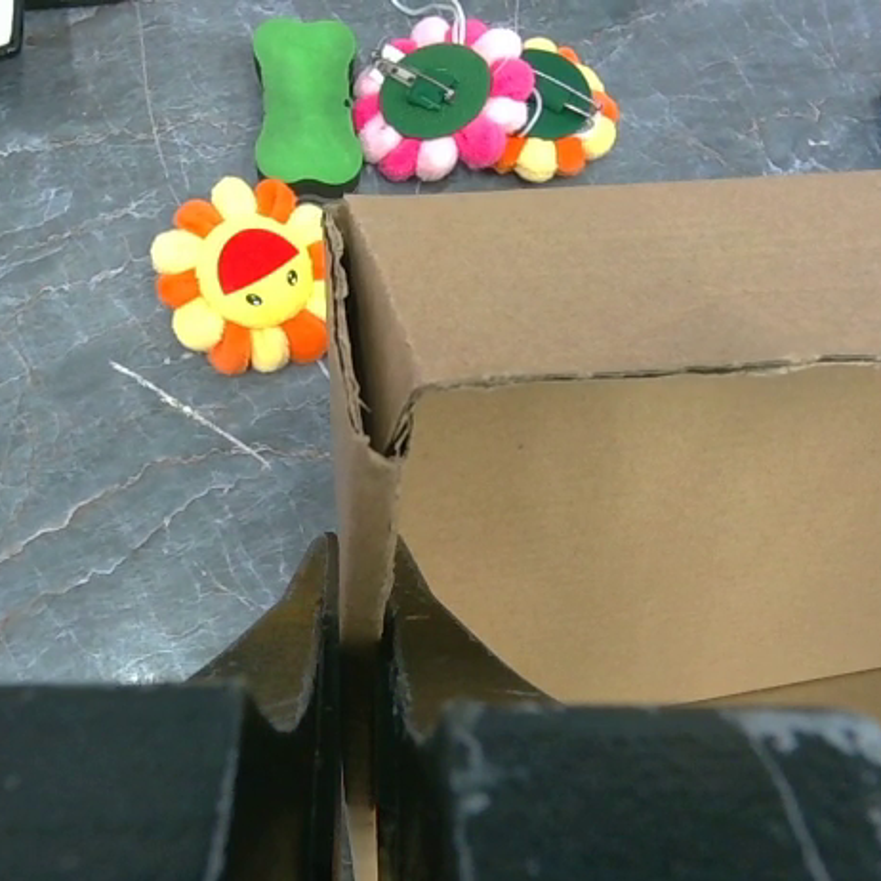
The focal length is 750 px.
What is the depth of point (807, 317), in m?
0.09
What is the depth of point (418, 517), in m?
0.17
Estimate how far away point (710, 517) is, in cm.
18.6
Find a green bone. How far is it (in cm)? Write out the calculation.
Position in the image: (306, 100)
Edge pixels: (261, 108), (351, 106)
Size in the image = sqrt((351 - 261)^2 + (108 - 106)^2) = 90 px
Physical size ≈ 3.3 cm
Distance from the camera = focal length * physical size / size in the image = 750 * 3.3 / 90 = 27.5 cm
